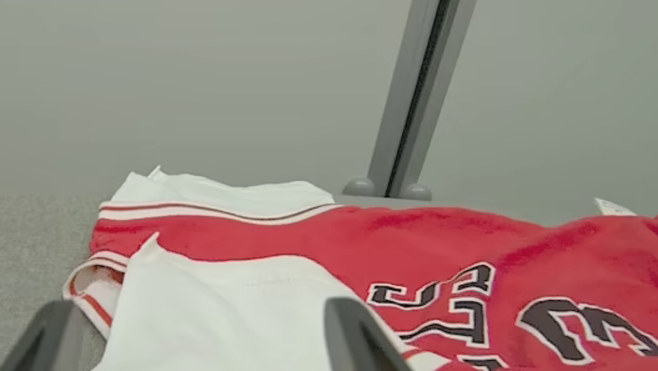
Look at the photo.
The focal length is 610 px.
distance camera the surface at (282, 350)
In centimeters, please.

I'd estimate 22.3cm.

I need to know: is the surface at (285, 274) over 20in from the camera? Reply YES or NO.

NO.

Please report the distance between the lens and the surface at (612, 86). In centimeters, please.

Looks like 77.0cm.

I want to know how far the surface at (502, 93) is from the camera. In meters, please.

It's roughly 0.751m from the lens.

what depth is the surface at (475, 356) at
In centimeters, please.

Estimated at 26.6cm.

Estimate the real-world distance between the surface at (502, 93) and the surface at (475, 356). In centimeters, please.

approx 53.1cm

